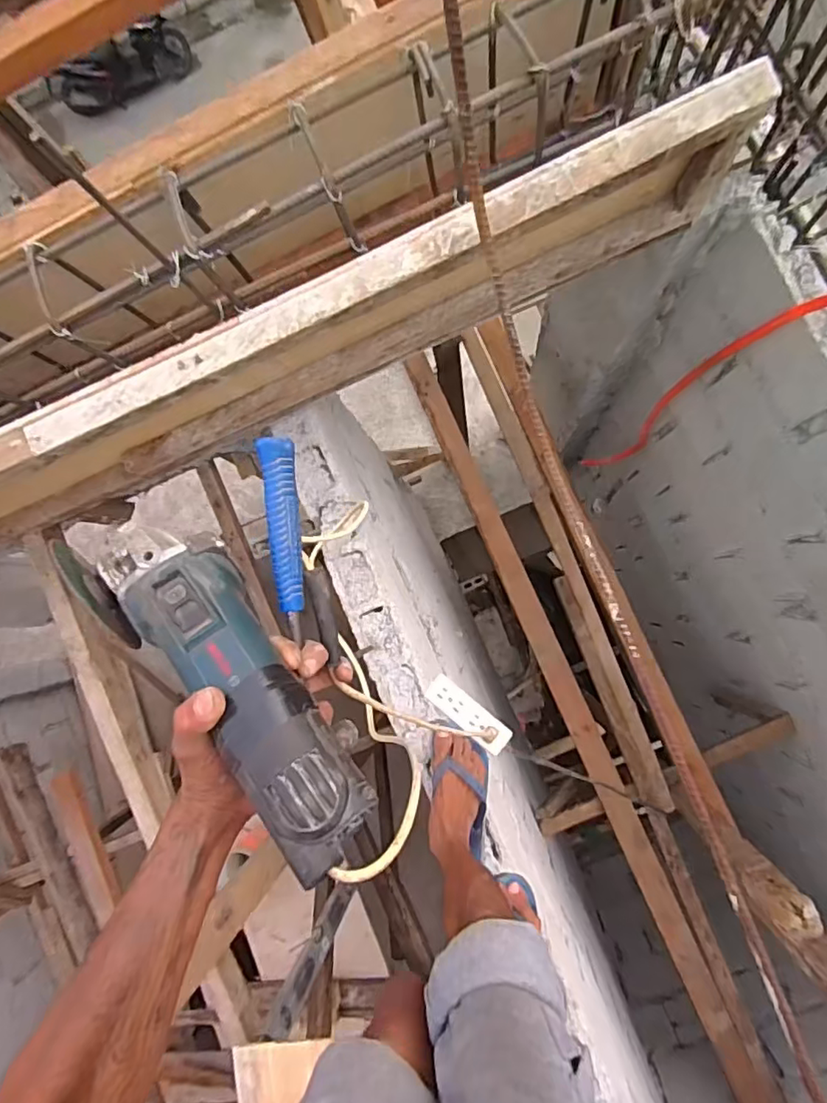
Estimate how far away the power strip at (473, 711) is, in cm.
87.8
